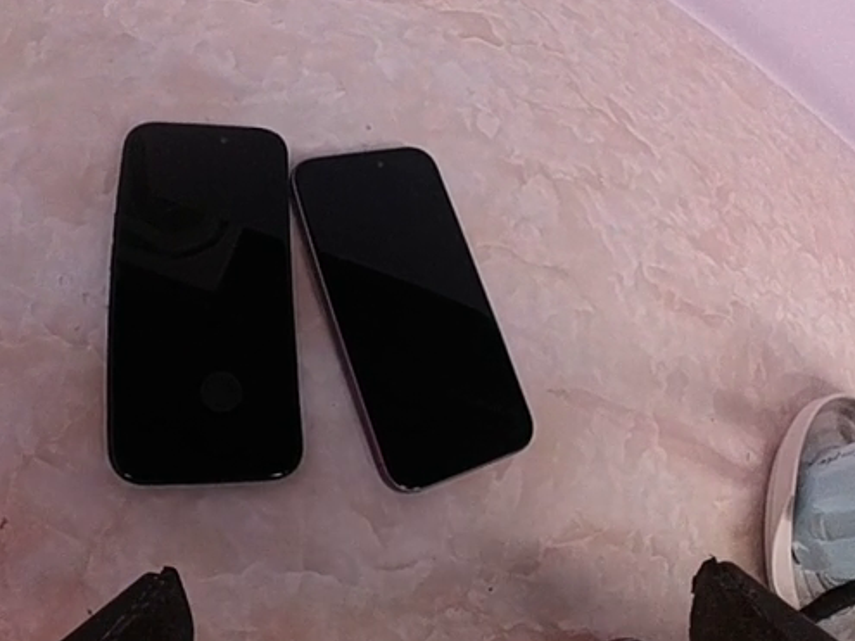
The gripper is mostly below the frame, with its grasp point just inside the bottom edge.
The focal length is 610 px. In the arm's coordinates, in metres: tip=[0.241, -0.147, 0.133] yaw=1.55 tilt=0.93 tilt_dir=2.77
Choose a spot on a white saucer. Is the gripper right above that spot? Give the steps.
White saucer: at (833, 420)
Where the gripper would land: (288, 577)
Error right in the picture ≈ 0.337 m
Error up in the picture ≈ 0.068 m
Picture right, in the arm's axes = (cos(yaw), sin(yaw)) = (cos(1.55), sin(1.55)) = (0.021, 1.000)
Picture up, in the arm's axes = (-sin(yaw), cos(yaw)) = (-1.000, 0.021)
Move = error right × picture right + error up × picture up = 0.337 × (0.021, 1.000) + 0.068 × (-1.000, 0.021) = (-0.061, 0.338) m
Goal = tip + move = (0.241, -0.147) + (-0.061, 0.338) = (0.180, 0.191) m
Length of the move = √((-0.061)² + 0.338²) = 0.343 m
Lined up (within 0.02 m)? 0.343 ≥ 0.02, so no
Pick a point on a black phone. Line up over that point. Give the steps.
Black phone: at (204, 410)
Where the gripper would land: (288, 577)
Error right in the picture ≈ -0.034 m
Error up in the picture ≈ 0.058 m
Picture right, in the arm's axes = (cos(yaw), sin(yaw)) = (cos(1.55), sin(1.55)) = (0.021, 1.000)
Picture up, in the arm's axes = (-sin(yaw), cos(yaw)) = (-1.000, 0.021)
Move = error right × picture right + error up × picture up = -0.034 × (0.021, 1.000) + 0.058 × (-1.000, 0.021) = (-0.059, -0.033) m
Goal = tip + move = (0.241, -0.147) + (-0.059, -0.033) = (0.182, -0.180) m
Length of the move = √((-0.059)² + (-0.033)²) = 0.068 m
Lined up already (within 0.02 m)? 0.068 ≥ 0.02, so no
